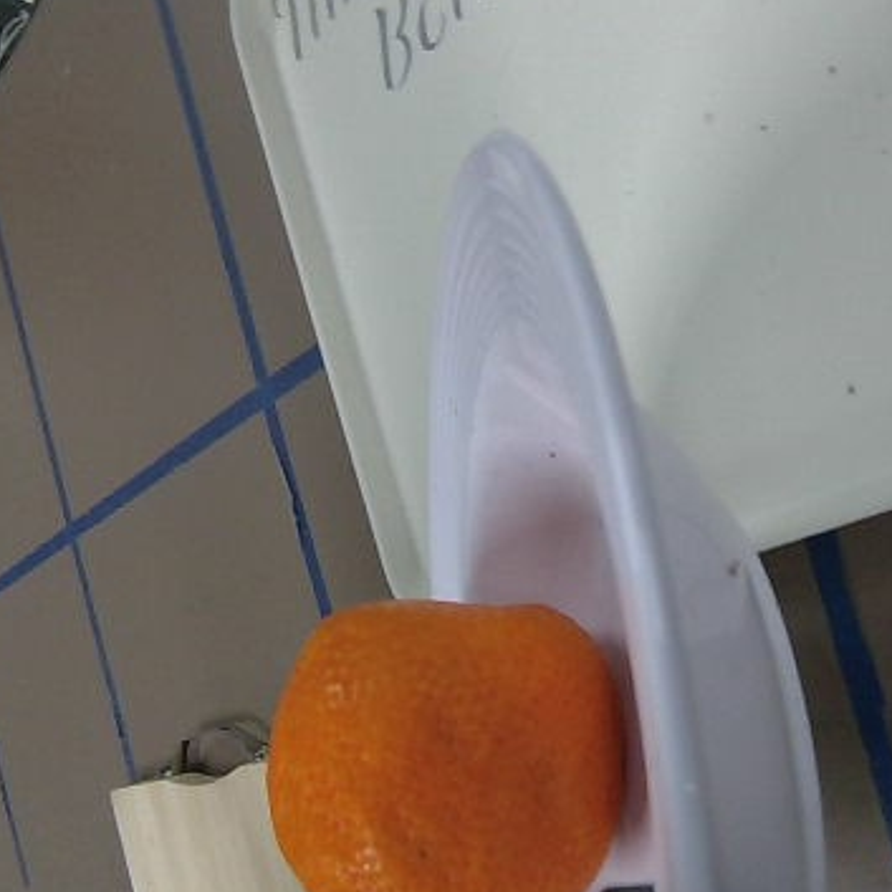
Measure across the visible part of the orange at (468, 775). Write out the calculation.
Real span ≈ 5.6 cm
Edge pixels: (269, 775), (620, 775)
Apparent span = 620 − 269 = 351 px
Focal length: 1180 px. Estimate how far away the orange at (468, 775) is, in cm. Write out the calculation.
Distance from the camera = focal length × real span / apparent span = 1180 × 5.6 / 351 = 18.8 cm
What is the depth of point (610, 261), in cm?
32.8
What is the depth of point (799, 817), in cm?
22.7
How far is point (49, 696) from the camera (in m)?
0.717
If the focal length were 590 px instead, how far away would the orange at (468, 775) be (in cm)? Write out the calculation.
Distance from the camera = focal length × real span / apparent span = 590 × 5.6 / 351 = 9.4 cm
